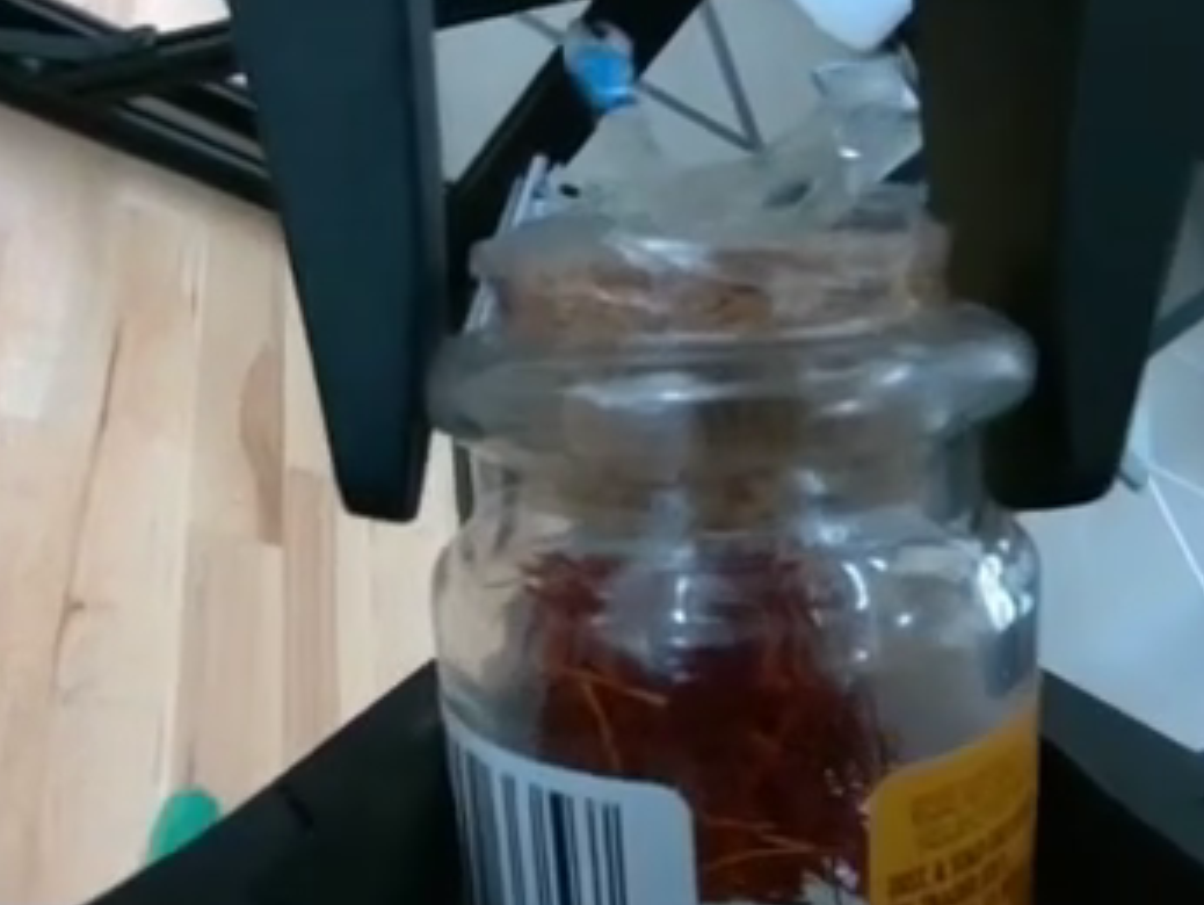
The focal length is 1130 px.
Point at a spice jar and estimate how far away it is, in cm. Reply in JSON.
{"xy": [742, 579], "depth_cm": 6.6}
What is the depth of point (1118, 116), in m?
0.068
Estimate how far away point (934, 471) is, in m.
0.069
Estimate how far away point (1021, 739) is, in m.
0.071
